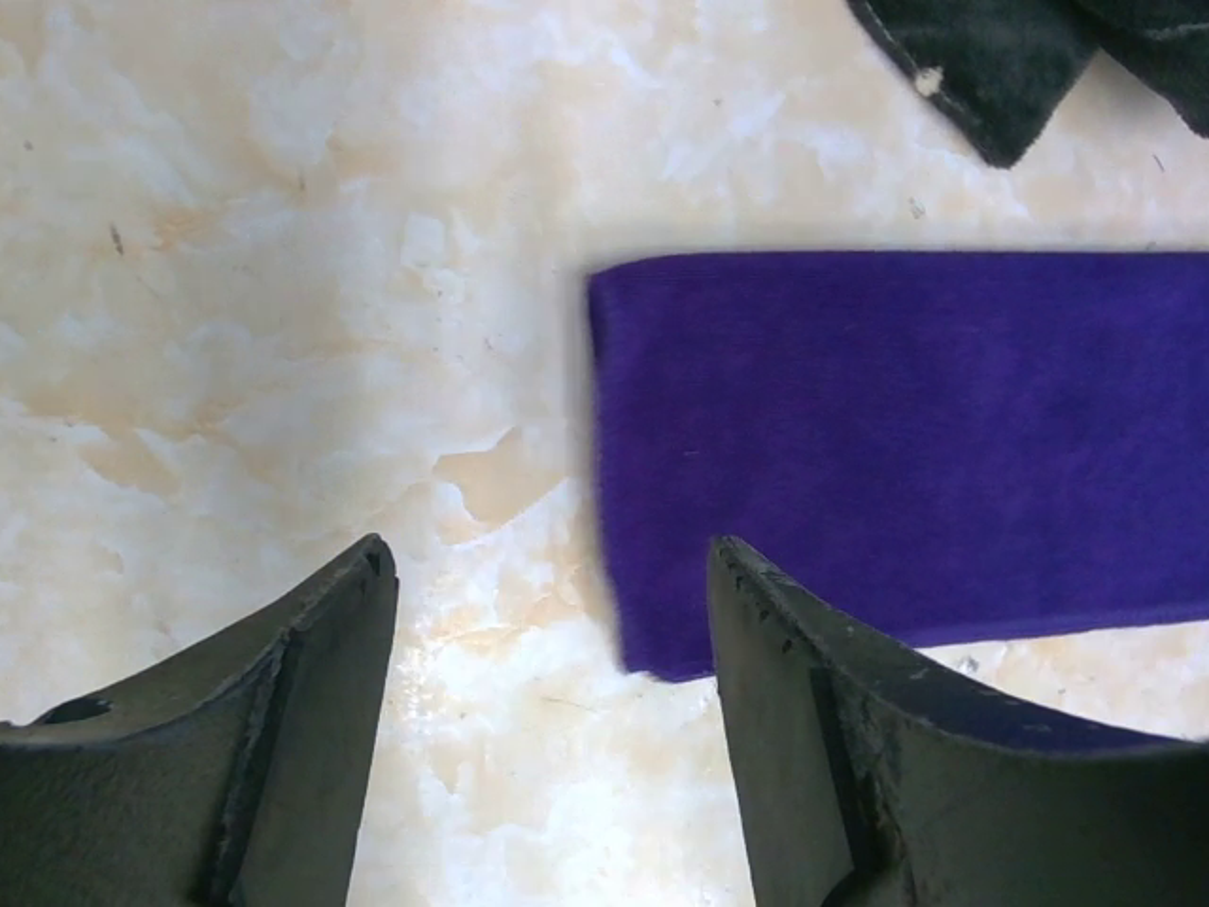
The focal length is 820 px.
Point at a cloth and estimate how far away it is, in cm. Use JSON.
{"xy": [988, 55], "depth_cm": 27.4}
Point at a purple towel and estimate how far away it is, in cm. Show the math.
Location: (1011, 439)
Opposite edges: (961, 253), (980, 636)
Apparent size = sqrt((980 - 961)^2 + (636 - 253)^2) = 383 px
Real size: about 14.2 cm
Depth = focal length * real size / apparent size = 820 * 14.2 / 383 = 30.4 cm
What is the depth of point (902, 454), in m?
0.29
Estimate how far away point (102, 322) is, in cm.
24.0
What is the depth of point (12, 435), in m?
0.24
